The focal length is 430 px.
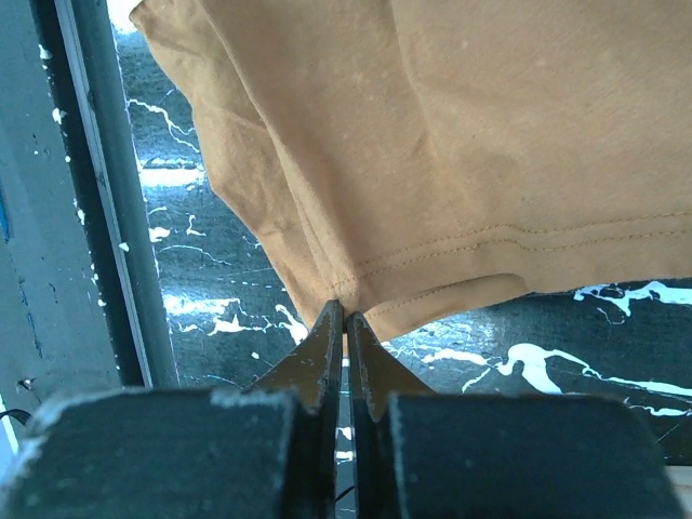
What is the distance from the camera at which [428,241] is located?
0.156 metres

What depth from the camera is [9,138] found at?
8.67 inches

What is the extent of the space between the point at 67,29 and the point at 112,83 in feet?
0.114

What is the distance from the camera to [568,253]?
14.3 centimetres

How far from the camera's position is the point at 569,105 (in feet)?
0.419

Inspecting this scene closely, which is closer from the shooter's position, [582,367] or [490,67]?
[490,67]

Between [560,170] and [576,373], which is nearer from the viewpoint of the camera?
[560,170]

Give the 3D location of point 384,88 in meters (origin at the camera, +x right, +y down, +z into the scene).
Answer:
(0.012, -0.062, 0.148)

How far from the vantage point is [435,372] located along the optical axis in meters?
0.179

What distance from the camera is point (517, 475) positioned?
0.098 feet

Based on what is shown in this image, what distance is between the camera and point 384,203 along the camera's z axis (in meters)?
0.157

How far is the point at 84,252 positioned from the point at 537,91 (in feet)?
0.756

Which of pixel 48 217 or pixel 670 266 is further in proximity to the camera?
pixel 48 217

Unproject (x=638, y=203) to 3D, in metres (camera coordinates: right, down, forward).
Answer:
(0.091, -0.019, 0.132)

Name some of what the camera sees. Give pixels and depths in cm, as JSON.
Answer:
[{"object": "leg hem", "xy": [464, 255], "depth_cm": 15.3}]

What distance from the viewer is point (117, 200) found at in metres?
0.221

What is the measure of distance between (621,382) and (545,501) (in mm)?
155

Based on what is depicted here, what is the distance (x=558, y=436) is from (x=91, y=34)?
23.8 cm
